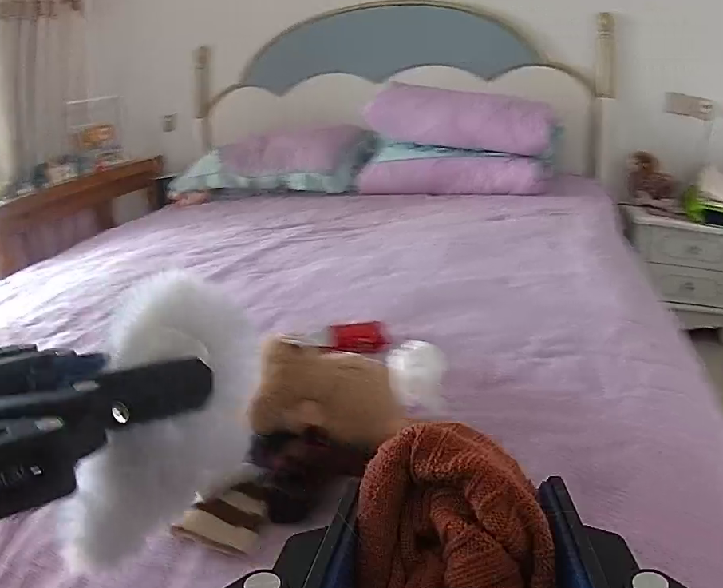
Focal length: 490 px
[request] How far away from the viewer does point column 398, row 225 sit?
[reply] It's roughly 1.098 meters from the lens.
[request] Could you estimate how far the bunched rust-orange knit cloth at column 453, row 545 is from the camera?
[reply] I'd estimate 0.085 meters.
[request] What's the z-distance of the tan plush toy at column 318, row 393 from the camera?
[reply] Estimated at 0.319 meters.
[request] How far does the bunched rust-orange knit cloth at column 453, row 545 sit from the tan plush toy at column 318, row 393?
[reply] Approximately 0.239 meters.
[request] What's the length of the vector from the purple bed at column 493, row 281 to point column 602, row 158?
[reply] That's roughly 1.358 meters.
